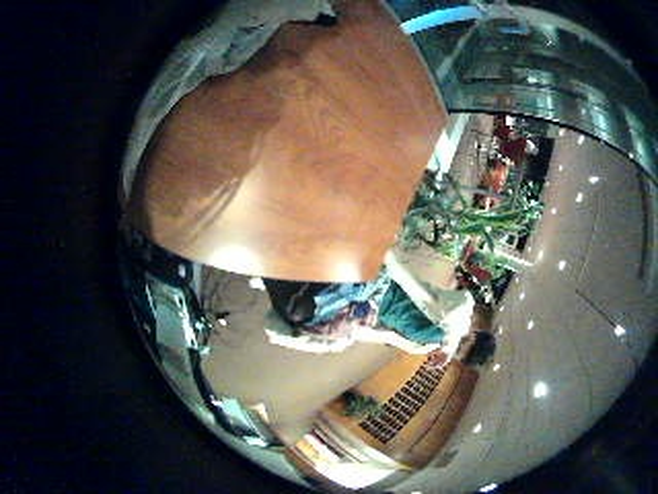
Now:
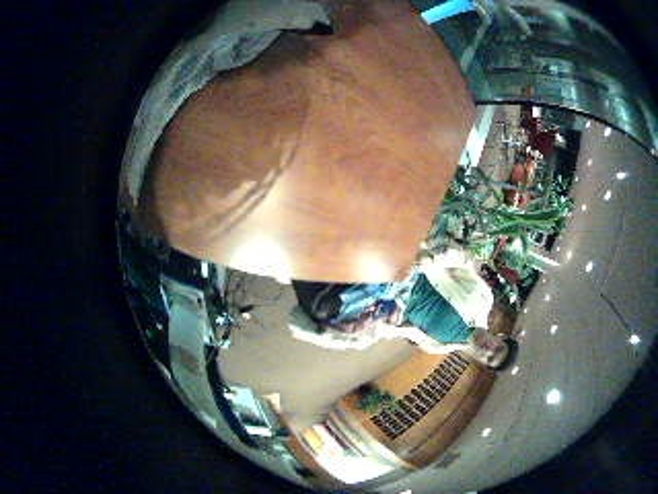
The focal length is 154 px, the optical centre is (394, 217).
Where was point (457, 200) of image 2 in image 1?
[427, 204]
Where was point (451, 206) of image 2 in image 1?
[420, 210]
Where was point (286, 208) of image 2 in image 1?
[259, 209]
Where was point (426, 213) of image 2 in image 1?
[393, 215]
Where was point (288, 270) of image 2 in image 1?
[260, 269]
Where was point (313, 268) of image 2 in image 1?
[283, 267]
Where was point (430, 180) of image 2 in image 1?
[397, 183]
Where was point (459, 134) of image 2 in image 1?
[427, 140]
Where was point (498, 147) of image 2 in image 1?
[470, 153]
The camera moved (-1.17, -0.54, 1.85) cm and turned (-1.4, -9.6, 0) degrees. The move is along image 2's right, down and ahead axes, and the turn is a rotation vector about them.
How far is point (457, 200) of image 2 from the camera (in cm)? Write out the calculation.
Same point in image 1: (427, 204)
Lens distortion: small
With the camera's turn undone = (427, 204) rotated by (1.4, 9.6, 0) degrees = (455, 199)
Parallax in x = 455 − 457 = -2 px, too small to triangulate
Depth ≈ 67.6 cm
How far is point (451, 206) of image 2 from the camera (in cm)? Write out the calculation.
Same point in image 1: (420, 210)
Lens distortion: small
With the camera's turn undone = (420, 210) rotated by (1.4, 9.6, 0) degrees = (448, 206)
Parallax in x = 448 − 451 = -3 px, too small to triangulate
Depth ≈ 62.7 cm
